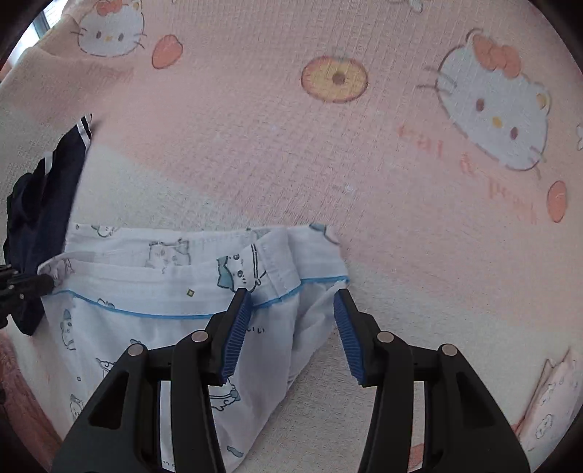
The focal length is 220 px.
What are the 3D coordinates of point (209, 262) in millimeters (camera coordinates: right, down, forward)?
(-44, 10, 116)

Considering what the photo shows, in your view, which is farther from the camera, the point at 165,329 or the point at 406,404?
the point at 165,329

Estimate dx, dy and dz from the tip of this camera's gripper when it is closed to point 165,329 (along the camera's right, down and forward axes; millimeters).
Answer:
(-72, 13, -22)

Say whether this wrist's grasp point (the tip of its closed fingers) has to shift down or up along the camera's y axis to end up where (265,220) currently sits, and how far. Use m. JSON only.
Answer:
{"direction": "up", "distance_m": 0.050}

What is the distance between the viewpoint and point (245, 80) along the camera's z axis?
6.12 inches

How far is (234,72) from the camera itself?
15.8 centimetres

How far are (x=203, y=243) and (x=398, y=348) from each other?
0.11m

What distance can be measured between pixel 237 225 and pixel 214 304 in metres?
0.05

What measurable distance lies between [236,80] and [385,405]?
231 mm

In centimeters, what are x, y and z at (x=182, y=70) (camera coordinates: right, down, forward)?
(-11.9, -19.2, 17.0)

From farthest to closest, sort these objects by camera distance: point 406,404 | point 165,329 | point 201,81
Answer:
point 201,81 → point 165,329 → point 406,404

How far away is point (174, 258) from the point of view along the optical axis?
11.7 cm

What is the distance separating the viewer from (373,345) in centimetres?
6.9

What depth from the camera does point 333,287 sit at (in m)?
0.12

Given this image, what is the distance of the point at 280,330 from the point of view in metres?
0.11

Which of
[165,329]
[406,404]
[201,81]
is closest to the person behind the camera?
[406,404]

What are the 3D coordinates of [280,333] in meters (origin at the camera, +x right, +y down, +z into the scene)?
(-0.005, 0.046, 0.109)

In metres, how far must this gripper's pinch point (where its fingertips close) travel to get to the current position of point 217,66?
0.23

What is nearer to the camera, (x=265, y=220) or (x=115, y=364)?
(x=115, y=364)

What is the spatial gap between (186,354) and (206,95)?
0.20 m

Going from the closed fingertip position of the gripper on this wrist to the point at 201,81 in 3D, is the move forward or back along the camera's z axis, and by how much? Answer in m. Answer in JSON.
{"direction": "forward", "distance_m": 0.032}

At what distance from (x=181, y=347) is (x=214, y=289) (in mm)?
49

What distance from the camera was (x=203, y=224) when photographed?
0.14 metres

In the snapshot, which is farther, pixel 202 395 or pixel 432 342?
pixel 432 342

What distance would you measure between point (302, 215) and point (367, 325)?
7.5 cm

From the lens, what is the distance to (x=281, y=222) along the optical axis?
133 mm

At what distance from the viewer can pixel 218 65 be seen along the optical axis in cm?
16.3
